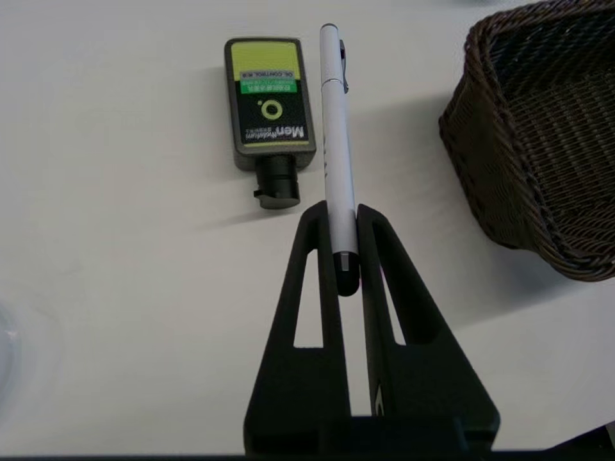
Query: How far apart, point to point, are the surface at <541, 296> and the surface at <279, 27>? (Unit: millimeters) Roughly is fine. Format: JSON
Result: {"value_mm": 345}
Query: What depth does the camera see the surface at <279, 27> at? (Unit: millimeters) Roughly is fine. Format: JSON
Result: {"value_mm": 384}
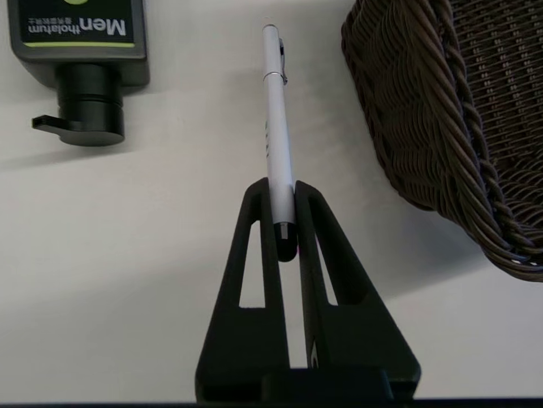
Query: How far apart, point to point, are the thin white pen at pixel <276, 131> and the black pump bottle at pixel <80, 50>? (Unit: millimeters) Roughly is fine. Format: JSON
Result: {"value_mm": 112}
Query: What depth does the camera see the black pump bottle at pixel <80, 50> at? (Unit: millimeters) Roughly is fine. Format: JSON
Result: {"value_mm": 175}
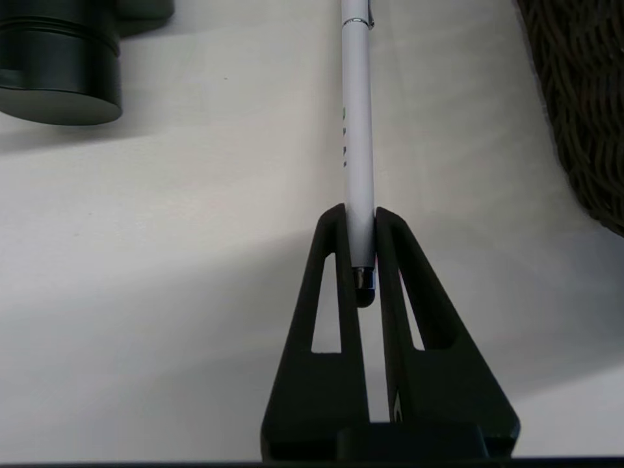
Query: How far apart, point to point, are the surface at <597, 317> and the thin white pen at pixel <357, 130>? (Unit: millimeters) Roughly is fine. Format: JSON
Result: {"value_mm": 132}
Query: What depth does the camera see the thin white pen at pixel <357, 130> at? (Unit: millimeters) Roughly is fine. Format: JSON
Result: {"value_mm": 135}
